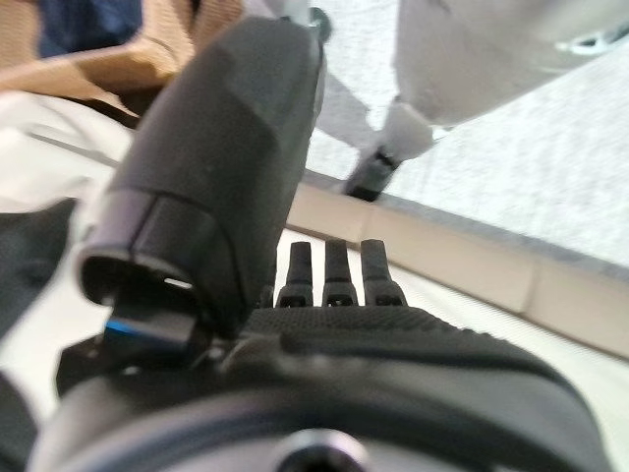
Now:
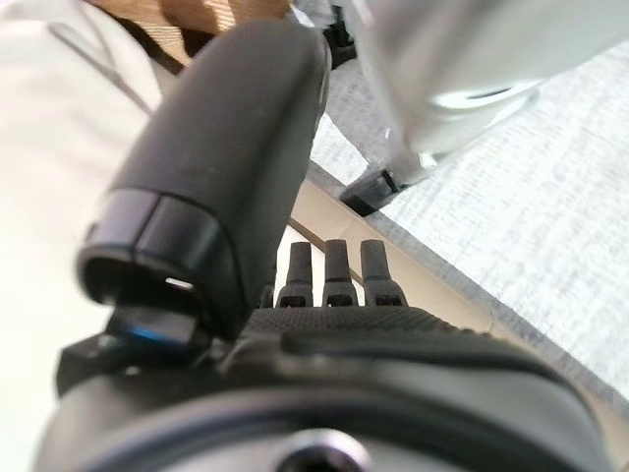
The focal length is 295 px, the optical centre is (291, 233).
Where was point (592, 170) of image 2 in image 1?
[574, 84]
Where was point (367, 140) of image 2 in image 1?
[348, 130]
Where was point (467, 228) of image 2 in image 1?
[475, 180]
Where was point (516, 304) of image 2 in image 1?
[549, 236]
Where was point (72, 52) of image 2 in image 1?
[52, 147]
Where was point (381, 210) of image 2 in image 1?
[385, 191]
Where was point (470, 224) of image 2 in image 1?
[476, 175]
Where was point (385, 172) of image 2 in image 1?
[380, 154]
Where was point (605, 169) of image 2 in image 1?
[586, 79]
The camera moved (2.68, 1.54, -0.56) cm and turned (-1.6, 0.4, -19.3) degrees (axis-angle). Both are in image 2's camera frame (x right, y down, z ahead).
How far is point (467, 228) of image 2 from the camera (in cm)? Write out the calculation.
In image 1: (475, 180)
Lens distortion: small
Without the rotation = (475, 180) rotated by (1.6, -0.4, 19.3) degrees = (481, 235)
Shift in x = 481 - 467 = 14 px
Pixels from centre = 481 - 291 = 190 px
Depth = (focal length * move right - pixels from centre * move ahead) / shift = (295 * 2.68 - 190 * (-0.56)) / 14 = (790.6 - (-106.4)) / 14 = 897 / 14 = 64.1 cm
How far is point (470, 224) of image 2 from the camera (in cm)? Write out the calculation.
In image 1: (476, 175)
Lens distortion: small
Without the rotation = (476, 175) rotated by (1.6, -0.4, 19.3) degrees = (484, 231)
Shift in x = 484 - 470 = 14 px
Pixels from centre = 484 - 291 = 193 px
Depth = (focal length * move right - pixels from centre * move ahead) / shift = (295 * 2.68 - 193 * (-0.56)) / 14 = (790.6 - (-108.08)) / 14 = 898.68 / 14 = 64.2 cm
